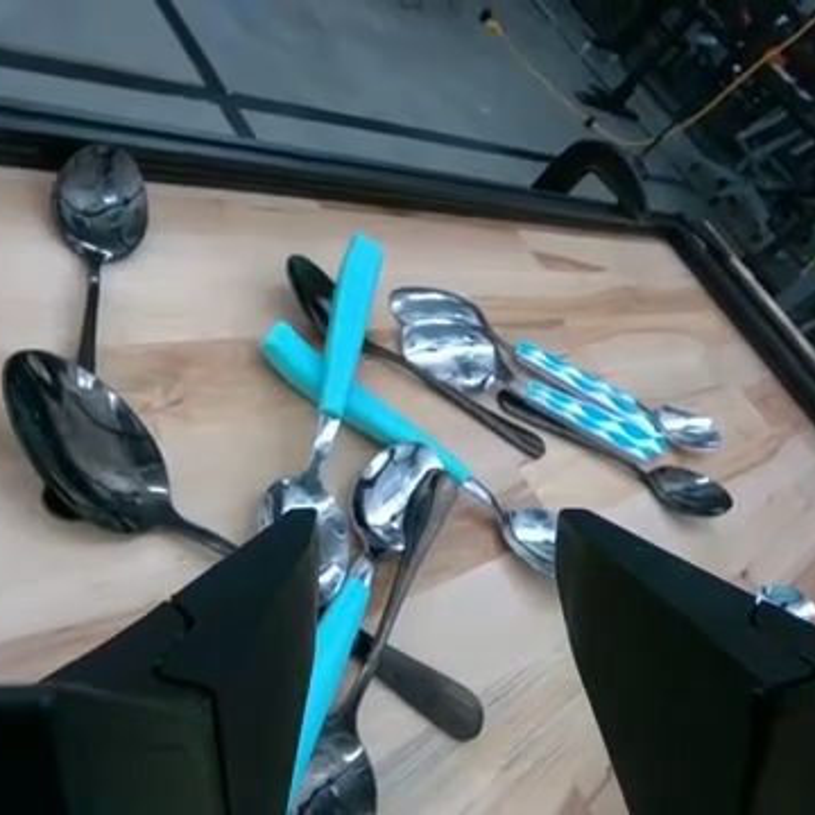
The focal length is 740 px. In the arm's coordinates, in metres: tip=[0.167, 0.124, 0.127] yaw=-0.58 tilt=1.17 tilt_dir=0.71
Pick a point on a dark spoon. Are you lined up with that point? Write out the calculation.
Dark spoon: pixel (311, 284)
Where the gripper would land if it went straight down: (124, 779)
Offset right in the image ~ 0.031 m
Offset up in the image ~ 0.212 m
Image right, in the arm's axes = (cos(yaw), sin(yaw)) = (cos(-0.58), sin(-0.58)) = (0.836, -0.548)
Image up, in the arm's axes = (-sin(yaw), cos(yaw)) = (0.548, 0.836)
Move = offset right * image right + offset up * image up = 0.031 * (0.836, -0.548) + 0.212 * (0.548, 0.836) = (0.142, 0.160) m
Target = tip + move = (0.167, 0.124) + (0.142, 0.160) = (0.309, 0.284) m
Length of the move = sqrt(0.142**2 + 0.160**2) = 0.214 m
Lined up (within 0.02 m)? 0.214 >= 0.02, so no
